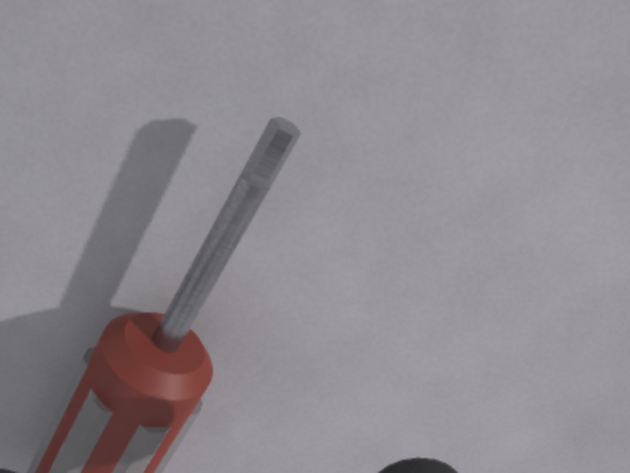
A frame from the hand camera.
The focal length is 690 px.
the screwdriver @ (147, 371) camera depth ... 11.3 centimetres
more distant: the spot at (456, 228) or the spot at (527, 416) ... the spot at (527, 416)
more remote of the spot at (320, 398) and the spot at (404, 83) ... the spot at (320, 398)
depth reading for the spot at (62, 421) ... 12.5 centimetres
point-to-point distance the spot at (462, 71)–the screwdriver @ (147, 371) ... 7.0 centimetres
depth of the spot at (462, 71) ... 11.0 centimetres
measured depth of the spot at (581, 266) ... 12.9 centimetres
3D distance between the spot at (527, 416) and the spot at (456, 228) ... 5.0 centimetres
